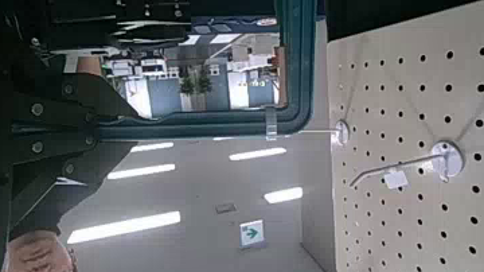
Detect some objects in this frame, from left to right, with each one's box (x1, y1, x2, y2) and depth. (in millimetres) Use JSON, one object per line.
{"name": "ceiling light", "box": [67, 211, 180, 244], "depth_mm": 3166}
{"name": "ceiling light", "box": [108, 164, 176, 179], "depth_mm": 3944}
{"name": "green plant", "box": [180, 77, 195, 96], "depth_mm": 5574}
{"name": "green plant", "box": [198, 74, 212, 94], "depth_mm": 5663}
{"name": "ceiling light", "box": [230, 148, 286, 160], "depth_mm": 4383}
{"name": "green exit sign", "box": [239, 219, 265, 248], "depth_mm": 3078}
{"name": "ceiling light", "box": [264, 187, 302, 203], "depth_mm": 3670}
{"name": "white pegboard hook", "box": [298, 120, 350, 145], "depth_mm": 434}
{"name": "white pegboard hook", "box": [350, 140, 465, 187], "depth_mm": 268}

